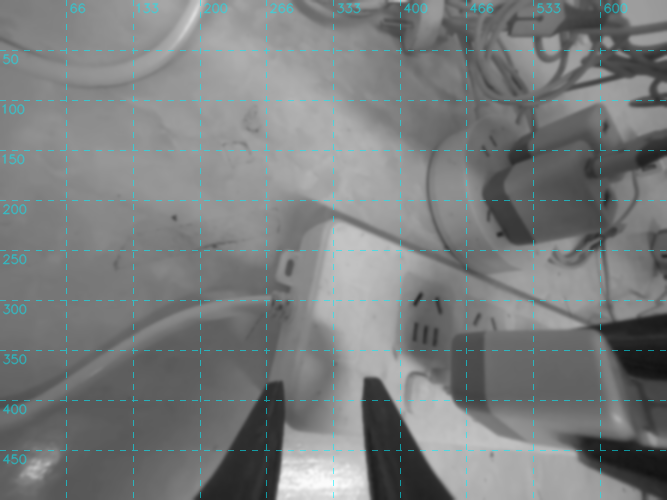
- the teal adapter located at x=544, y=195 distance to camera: 148 mm.
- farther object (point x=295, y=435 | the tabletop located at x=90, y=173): Point x=295, y=435.
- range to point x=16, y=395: 89 mm.
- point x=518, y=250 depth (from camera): 182 mm.
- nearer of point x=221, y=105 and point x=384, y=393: Point x=384, y=393.
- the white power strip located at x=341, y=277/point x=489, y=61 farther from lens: Point x=489, y=61.
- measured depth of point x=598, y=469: 89 mm.
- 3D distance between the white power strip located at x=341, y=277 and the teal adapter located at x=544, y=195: 116 mm.
